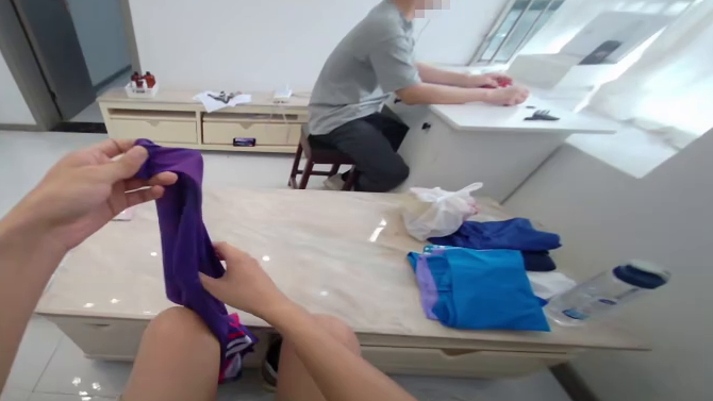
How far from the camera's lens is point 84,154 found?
23.3cm

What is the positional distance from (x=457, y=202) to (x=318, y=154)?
0.76 metres

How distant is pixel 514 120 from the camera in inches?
56.39

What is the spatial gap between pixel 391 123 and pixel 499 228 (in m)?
0.83

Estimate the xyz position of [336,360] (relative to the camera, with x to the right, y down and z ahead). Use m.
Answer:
(-0.012, 0.195, 0.297)

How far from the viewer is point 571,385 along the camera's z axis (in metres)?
1.27

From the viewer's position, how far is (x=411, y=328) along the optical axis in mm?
761

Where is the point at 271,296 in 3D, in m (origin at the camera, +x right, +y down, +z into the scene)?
(-0.088, 0.142, 0.358)

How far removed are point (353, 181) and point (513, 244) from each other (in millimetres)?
930

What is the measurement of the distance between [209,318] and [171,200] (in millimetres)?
237

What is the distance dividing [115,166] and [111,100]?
2.29m

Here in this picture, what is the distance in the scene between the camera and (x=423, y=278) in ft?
2.98

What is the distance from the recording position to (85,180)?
0.20m

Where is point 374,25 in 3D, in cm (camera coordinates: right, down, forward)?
(2.2, -79.6, 144.6)

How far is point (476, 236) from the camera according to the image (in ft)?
3.56

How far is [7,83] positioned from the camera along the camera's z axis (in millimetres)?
1886

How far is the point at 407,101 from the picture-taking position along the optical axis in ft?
4.84
